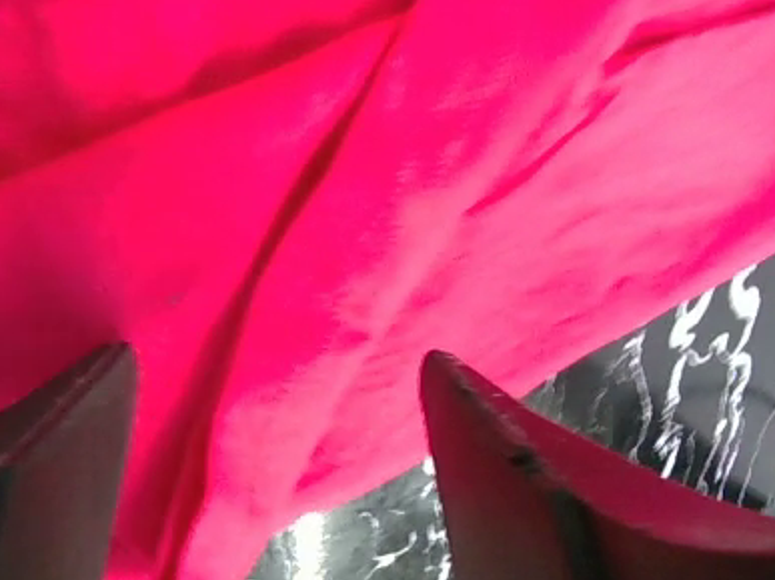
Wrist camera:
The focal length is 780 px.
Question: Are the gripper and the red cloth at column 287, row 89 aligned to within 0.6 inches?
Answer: no

